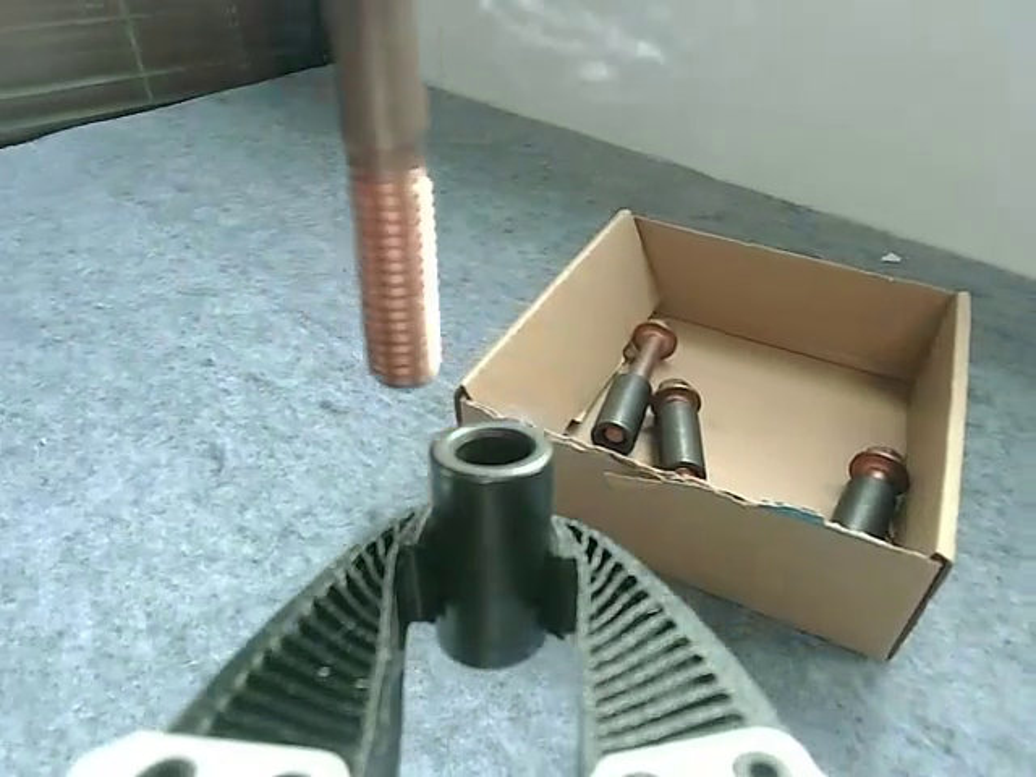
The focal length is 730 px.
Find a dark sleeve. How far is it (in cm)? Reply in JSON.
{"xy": [489, 543], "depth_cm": 10.1}
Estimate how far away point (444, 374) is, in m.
0.333
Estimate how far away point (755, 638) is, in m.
0.230
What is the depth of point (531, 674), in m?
0.220
